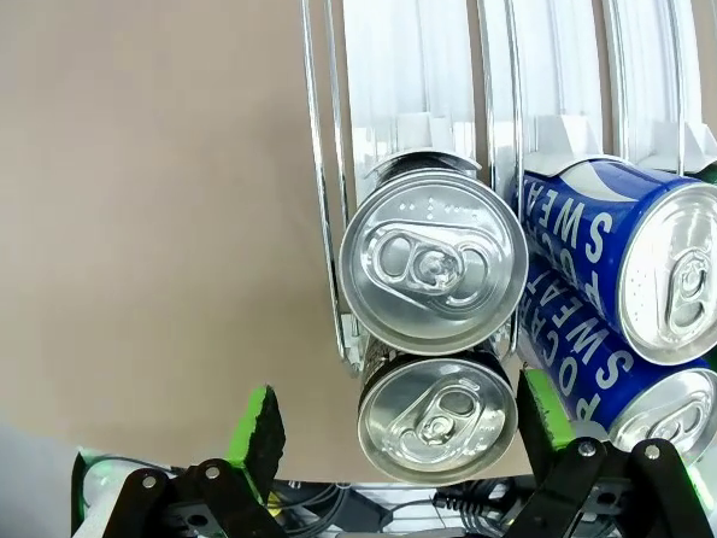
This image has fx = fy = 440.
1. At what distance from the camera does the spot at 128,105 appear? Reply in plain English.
Close to 0.233 metres.
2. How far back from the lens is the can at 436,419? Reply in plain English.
I'd estimate 0.131 metres.
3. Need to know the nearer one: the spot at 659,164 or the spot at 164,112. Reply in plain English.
The spot at 659,164 is nearer the lens.
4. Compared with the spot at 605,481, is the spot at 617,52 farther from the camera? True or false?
True.
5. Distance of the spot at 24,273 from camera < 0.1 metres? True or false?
False.
